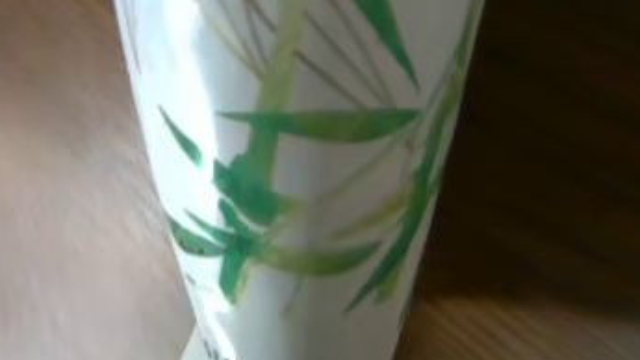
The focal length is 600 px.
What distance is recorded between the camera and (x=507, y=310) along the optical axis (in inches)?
3.87

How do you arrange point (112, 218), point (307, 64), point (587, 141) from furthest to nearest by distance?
1. point (112, 218)
2. point (587, 141)
3. point (307, 64)

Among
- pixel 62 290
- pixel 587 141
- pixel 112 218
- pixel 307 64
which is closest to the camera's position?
pixel 307 64

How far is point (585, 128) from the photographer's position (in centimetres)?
8.5

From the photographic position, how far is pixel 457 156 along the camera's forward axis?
0.317 feet

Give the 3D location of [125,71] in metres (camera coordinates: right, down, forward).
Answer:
(-0.044, -0.024, 0.133)

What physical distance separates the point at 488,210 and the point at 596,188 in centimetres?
1.6

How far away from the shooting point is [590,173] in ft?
0.283

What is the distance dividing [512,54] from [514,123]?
0.010 m

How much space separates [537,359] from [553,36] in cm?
5.1

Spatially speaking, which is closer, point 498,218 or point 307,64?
point 307,64

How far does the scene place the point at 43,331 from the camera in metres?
0.180

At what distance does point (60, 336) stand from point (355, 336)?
0.141 meters

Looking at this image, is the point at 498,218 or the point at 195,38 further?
the point at 498,218

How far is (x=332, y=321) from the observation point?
6.1 centimetres

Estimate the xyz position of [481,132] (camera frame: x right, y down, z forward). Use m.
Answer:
(0.025, -0.007, 0.093)

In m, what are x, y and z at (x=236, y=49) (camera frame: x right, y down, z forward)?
(-0.008, -0.012, 0.054)

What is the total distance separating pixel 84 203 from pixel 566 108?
0.118m

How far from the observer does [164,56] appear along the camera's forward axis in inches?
2.29

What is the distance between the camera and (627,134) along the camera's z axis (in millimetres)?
82

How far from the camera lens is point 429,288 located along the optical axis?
0.345 feet

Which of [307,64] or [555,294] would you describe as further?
[555,294]
